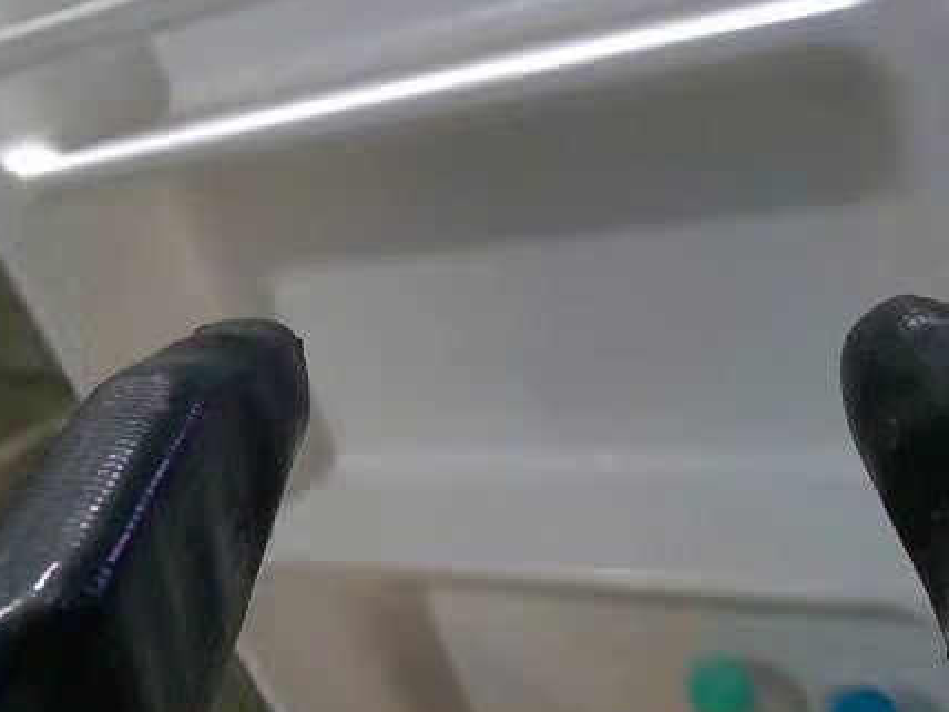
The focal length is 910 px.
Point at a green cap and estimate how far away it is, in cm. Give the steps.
Location: (723, 684)
Opposite edges: (690, 692), (752, 692)
Apparent size = 752 - 690 = 62 px
Physical size ≈ 2.8 cm
Distance = focal length · physical size / apparent size = 910 · 2.8 / 62 = 41.1 cm
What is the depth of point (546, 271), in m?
0.35
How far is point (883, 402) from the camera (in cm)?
9.3
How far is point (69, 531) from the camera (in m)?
0.06
